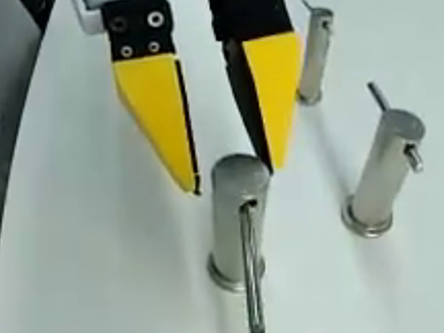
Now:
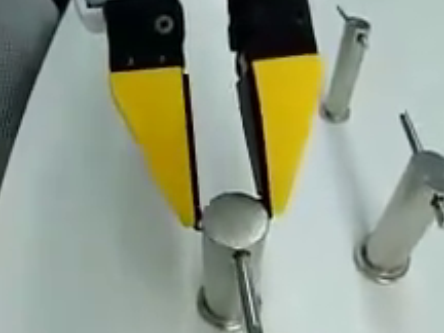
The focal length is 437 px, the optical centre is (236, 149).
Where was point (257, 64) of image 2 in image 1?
[246, 44]
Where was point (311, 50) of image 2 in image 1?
[289, 29]
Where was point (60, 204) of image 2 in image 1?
[61, 201]
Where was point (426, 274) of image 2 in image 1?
[408, 227]
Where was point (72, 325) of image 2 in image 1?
[85, 309]
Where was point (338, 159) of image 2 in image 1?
[315, 134]
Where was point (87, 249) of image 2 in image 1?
[91, 238]
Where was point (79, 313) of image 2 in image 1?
[90, 297]
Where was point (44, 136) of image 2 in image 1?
[38, 143]
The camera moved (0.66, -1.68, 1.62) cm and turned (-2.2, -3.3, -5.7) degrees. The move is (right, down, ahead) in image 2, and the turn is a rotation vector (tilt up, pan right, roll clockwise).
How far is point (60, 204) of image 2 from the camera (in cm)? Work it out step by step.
Match in image 1: (61, 201)
Lens distortion: too large to triangulate
Depth by eye ≈ 20.1 cm
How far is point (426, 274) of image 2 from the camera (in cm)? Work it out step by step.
Match in image 1: (408, 227)
Lens distortion: too large to triangulate
Depth by eye ≈ 18.5 cm
